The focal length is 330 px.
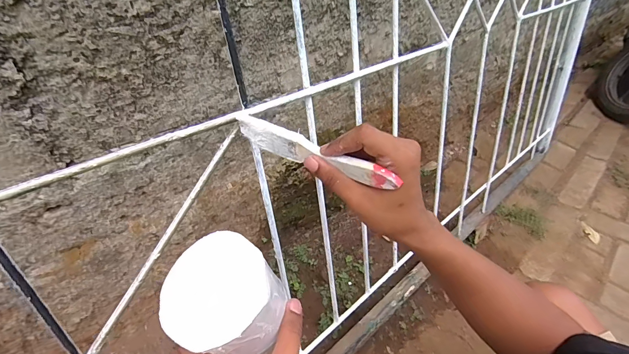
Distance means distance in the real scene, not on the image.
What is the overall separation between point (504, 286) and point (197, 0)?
0.62 metres

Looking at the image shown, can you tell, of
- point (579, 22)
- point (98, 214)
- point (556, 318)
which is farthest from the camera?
point (579, 22)

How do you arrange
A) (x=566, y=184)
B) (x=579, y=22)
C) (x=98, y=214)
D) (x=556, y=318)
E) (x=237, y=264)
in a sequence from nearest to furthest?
(x=237, y=264) → (x=556, y=318) → (x=98, y=214) → (x=579, y=22) → (x=566, y=184)

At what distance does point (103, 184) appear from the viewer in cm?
60.6

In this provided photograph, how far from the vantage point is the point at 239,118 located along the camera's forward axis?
336 mm

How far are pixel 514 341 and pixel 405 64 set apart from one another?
90.7 centimetres

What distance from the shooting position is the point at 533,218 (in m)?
1.09

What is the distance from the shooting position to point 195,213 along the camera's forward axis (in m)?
0.76

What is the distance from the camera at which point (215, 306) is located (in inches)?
9.57

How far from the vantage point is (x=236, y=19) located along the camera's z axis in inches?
24.54

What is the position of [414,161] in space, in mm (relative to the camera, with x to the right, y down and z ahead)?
(87, -14, 287)

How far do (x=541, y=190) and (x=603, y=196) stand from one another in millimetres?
301

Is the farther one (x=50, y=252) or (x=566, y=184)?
(x=566, y=184)

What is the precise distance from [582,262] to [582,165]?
0.59 metres

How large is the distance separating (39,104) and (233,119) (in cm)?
36.9

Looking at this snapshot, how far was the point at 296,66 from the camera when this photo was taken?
0.78m

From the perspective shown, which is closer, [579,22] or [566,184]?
[579,22]

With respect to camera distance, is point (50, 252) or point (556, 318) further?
point (50, 252)

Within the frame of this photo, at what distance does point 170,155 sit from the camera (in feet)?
2.22

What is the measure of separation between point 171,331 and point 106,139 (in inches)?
18.81

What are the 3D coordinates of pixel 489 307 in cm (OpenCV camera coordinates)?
(18.5, 13.9, 34.9)

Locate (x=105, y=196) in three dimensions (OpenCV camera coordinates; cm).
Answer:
(-39.5, 3.6, 62.4)

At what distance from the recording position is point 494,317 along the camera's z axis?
13.85 inches
